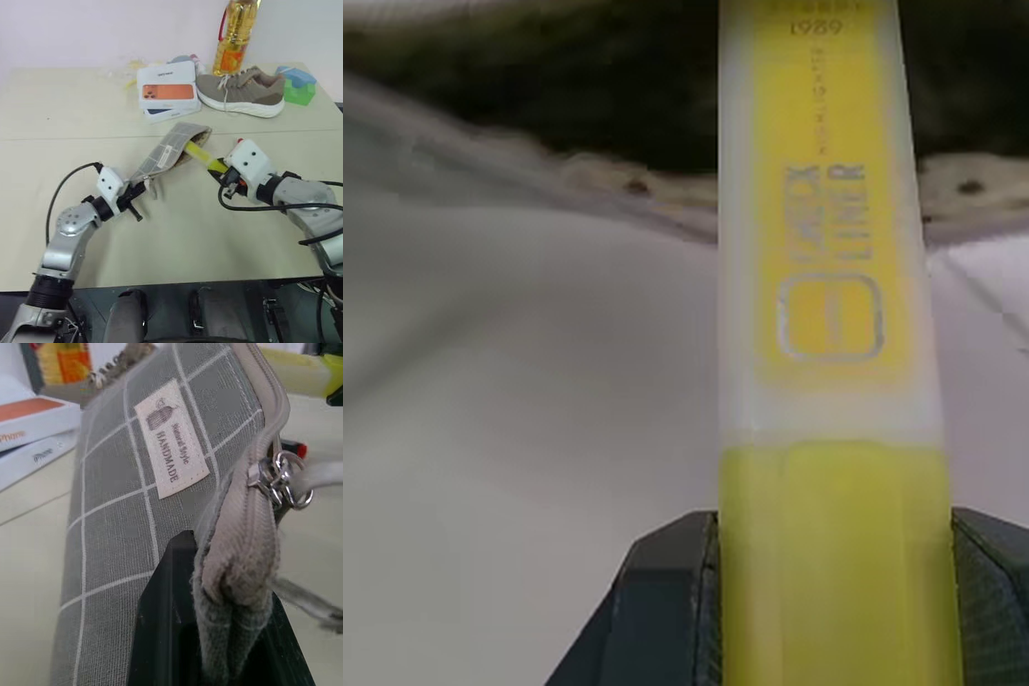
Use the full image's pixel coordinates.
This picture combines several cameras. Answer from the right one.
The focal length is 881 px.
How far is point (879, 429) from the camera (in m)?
0.09
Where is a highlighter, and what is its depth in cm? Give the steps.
Location: (825, 400)
Endpoints: (718, 376), (936, 372)
Apparent size = sqrt((936 - 718)^2 + (376 - 372)^2) = 218 px
True size ≈ 2.4 cm
Distance = focal length * true size / apparent size = 881 * 2.4 / 218 = 9.7 cm
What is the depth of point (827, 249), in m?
0.10
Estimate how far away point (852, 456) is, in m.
0.09
